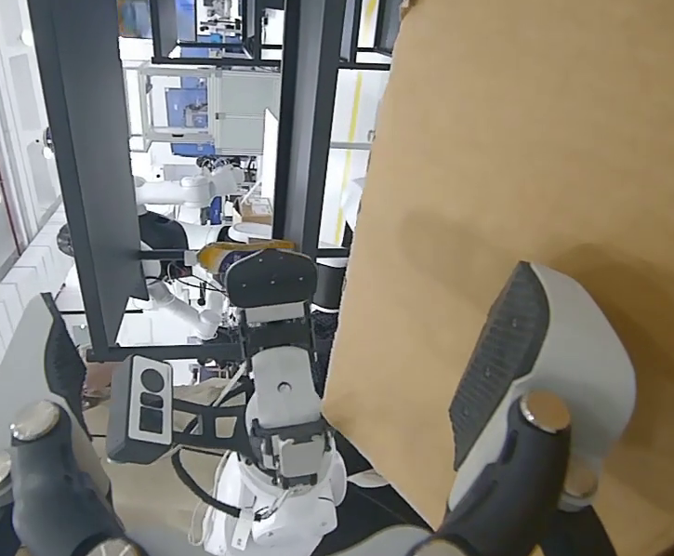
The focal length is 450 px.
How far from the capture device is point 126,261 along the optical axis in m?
0.803

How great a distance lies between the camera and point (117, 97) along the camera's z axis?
711 millimetres

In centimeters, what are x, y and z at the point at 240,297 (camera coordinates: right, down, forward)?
(-6.5, 1.7, 29.2)

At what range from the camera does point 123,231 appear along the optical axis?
2.502 ft

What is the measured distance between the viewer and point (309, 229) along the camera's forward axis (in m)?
0.706

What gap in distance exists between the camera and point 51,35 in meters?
0.458

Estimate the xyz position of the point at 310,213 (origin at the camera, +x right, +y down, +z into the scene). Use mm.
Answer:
(-46, -88, 690)

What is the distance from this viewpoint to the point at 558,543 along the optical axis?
8.3 centimetres

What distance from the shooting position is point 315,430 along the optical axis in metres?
0.290

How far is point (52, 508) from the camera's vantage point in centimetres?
6.4

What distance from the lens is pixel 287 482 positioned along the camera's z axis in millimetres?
329
